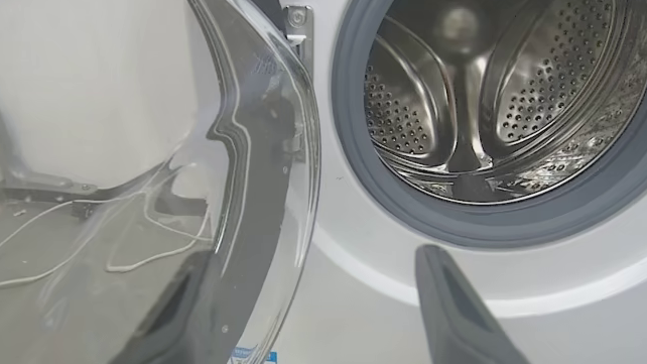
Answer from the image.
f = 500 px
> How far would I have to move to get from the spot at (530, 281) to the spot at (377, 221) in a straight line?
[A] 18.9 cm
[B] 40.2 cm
A
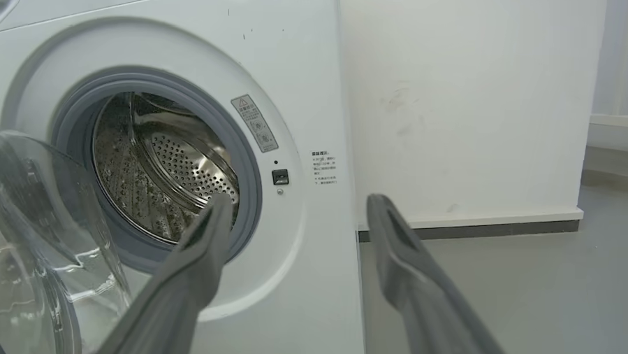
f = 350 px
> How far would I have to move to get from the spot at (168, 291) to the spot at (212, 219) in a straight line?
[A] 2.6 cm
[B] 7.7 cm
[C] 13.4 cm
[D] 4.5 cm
A
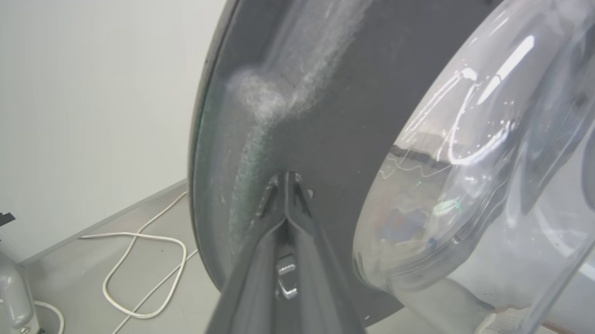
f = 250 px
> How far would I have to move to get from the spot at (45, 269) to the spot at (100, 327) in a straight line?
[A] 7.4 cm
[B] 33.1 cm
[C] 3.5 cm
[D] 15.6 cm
B
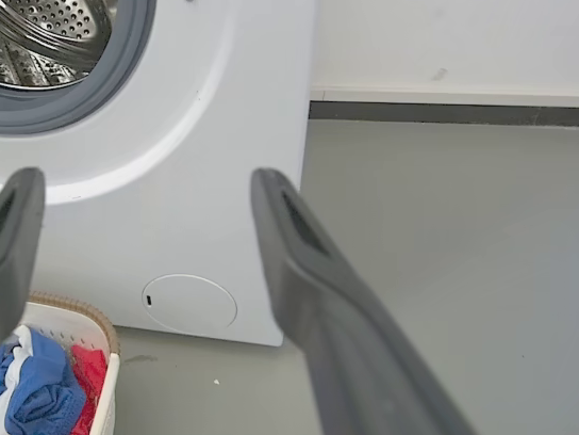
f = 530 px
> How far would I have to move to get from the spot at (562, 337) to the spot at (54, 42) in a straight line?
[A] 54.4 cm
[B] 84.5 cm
B
